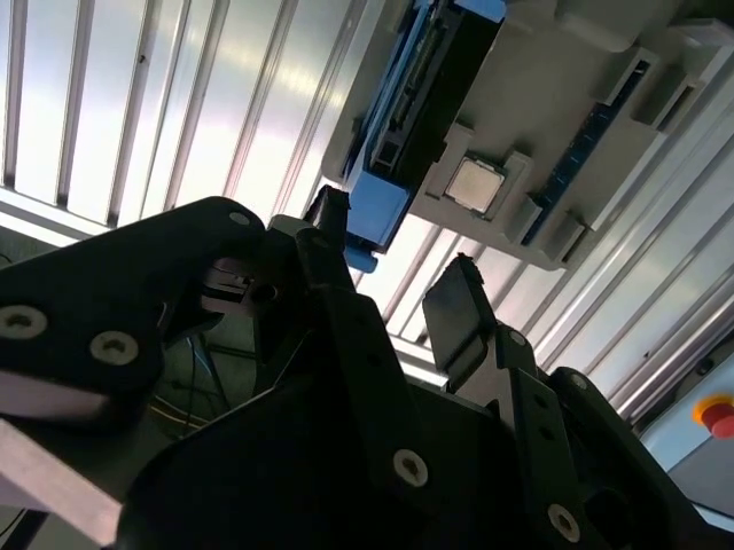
distance from camera to point (188, 414): 157cm
estimated depth of point (557, 494): 7cm
point (227, 182) rearward offset from point (69, 430): 29cm
Euclidean point (188, 414)–point (69, 430): 168cm
Euclidean distance point (227, 182) to point (593, 409): 31cm
farther item, point (250, 245) vs point (118, 146): Point (118, 146)
viewer distance to point (593, 409): 11cm
